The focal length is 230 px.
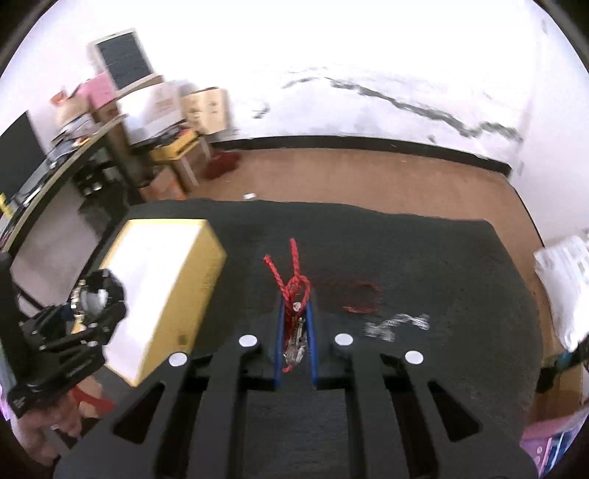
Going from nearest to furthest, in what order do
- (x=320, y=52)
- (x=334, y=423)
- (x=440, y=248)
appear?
(x=334, y=423)
(x=440, y=248)
(x=320, y=52)

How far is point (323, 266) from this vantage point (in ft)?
1.37

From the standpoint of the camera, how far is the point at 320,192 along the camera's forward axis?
4.104 feet

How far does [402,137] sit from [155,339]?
5.468 feet

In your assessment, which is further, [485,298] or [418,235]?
[418,235]

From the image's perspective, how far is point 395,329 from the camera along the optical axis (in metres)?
0.32

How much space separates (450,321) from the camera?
306 millimetres

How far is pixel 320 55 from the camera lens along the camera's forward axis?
3.360 feet

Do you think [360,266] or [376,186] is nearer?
[360,266]

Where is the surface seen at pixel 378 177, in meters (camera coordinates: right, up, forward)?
(0.502, 0.389, 1.272)

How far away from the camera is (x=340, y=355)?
69mm

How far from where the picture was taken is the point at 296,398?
0.28 metres

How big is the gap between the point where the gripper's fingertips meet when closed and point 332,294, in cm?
26.4

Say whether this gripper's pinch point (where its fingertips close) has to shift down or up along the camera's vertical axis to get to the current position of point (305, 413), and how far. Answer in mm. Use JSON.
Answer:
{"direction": "down", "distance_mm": 215}

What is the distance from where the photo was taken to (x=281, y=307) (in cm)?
9.8

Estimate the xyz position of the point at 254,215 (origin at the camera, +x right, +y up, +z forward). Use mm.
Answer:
(-99, 63, 532)

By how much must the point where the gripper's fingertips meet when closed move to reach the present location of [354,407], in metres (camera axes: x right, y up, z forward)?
(0.015, -0.008, -0.083)

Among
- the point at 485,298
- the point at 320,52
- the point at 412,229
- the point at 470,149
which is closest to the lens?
the point at 485,298

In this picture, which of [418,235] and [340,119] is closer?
[418,235]

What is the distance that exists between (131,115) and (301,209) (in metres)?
1.31

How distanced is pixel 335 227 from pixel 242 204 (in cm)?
24.9

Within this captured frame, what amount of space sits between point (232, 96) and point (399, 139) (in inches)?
48.29

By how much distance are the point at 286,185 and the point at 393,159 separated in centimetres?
76.4

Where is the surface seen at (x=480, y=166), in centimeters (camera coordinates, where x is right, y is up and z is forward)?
(142.2, 57.8, 122.0)

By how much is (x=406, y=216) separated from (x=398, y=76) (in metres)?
1.16

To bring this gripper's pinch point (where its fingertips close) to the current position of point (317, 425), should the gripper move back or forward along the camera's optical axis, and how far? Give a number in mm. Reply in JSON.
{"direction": "forward", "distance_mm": 115}

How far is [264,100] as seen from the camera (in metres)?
1.35
